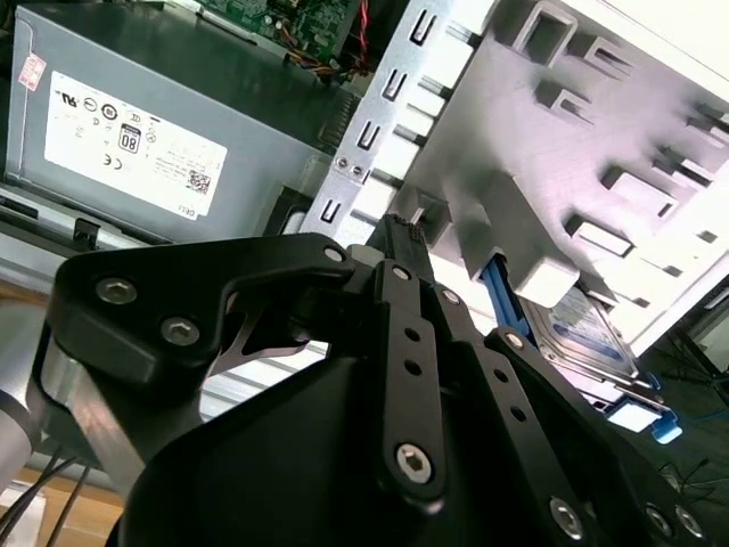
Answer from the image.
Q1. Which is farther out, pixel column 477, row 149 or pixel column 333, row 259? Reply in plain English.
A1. That would be pixel column 477, row 149.

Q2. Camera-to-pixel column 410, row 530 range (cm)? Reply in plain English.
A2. Roughly 6.0cm from the viewpoint.

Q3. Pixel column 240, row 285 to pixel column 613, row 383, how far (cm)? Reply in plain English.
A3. I'd say 26.7cm.

